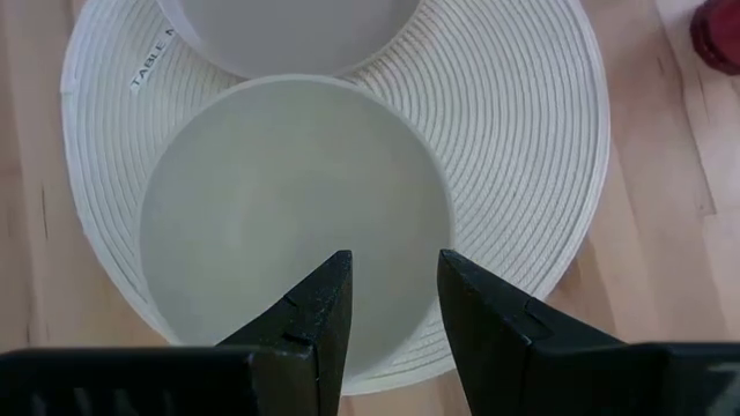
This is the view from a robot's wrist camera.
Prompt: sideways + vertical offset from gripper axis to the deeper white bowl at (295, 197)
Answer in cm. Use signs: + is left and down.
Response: 6.0, 2.4

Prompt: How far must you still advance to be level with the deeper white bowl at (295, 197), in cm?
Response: 13.8

